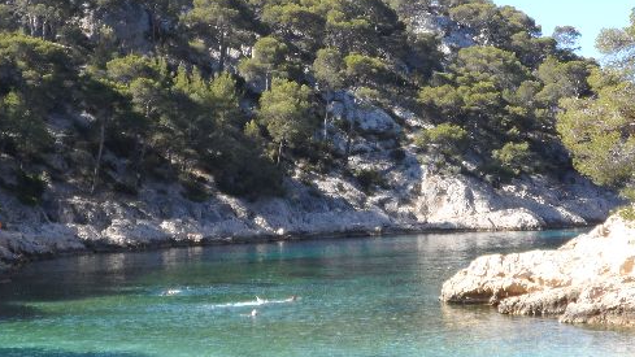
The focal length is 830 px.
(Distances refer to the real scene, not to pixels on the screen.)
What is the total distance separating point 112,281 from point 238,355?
20.3 meters

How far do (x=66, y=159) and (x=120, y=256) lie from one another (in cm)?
1500

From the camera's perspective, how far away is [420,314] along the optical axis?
27.9 m

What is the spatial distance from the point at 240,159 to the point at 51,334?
155 feet

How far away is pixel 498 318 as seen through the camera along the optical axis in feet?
86.5

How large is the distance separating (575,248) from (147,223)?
40.1m

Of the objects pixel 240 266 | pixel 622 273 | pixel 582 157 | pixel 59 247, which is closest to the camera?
pixel 622 273

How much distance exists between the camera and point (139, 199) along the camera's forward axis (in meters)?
65.5

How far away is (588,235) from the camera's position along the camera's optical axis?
96.1 ft

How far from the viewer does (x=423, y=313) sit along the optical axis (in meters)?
28.2

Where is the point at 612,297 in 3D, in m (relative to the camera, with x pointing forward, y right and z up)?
(24.84, 8.87, -3.59)

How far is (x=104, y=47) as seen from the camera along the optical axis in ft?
258

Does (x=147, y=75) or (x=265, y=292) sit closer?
(x=265, y=292)

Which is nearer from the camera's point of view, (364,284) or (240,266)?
(364,284)

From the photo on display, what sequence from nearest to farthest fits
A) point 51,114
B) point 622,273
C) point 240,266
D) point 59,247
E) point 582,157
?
point 622,273
point 582,157
point 240,266
point 59,247
point 51,114

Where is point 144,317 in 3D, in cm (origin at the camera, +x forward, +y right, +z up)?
(2870, -594, -478)

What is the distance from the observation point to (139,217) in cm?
6305

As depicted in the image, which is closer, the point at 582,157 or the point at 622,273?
the point at 622,273

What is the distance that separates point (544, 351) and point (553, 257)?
29.0 ft

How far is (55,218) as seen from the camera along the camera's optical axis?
5915cm

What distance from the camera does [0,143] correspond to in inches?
2479

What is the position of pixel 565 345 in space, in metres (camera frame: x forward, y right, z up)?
(21.31, 6.40, -4.32)

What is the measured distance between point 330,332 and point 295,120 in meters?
55.0
